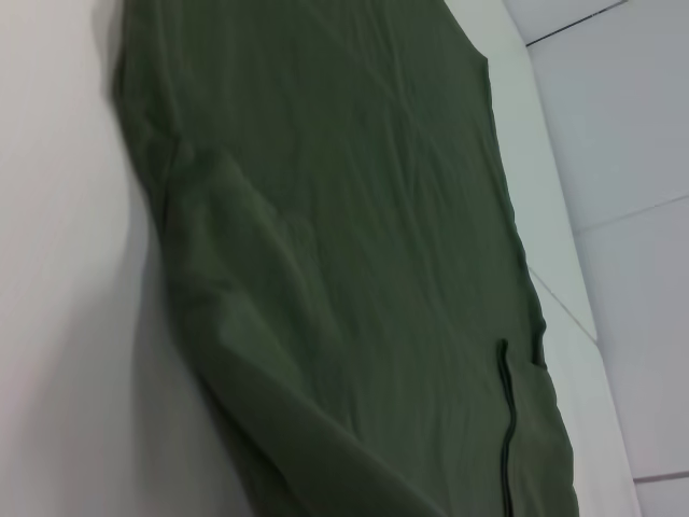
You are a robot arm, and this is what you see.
Input: does the camera sit more than 70 in from the spot at (x=661, y=279)
Yes or no?
Output: no
Input: does the camera sit more than 30 in from the spot at (x=298, y=22)
Yes or no?
Output: no
Input: does the camera sit more than 12 in from the spot at (x=43, y=371)
Yes or no?
Output: no
Input: does the camera sit more than 20 in from the spot at (x=172, y=306)
Yes or no?
Output: no
Input: does the camera sit more than 5 in from the spot at (x=265, y=424)
Yes or no?
Output: yes
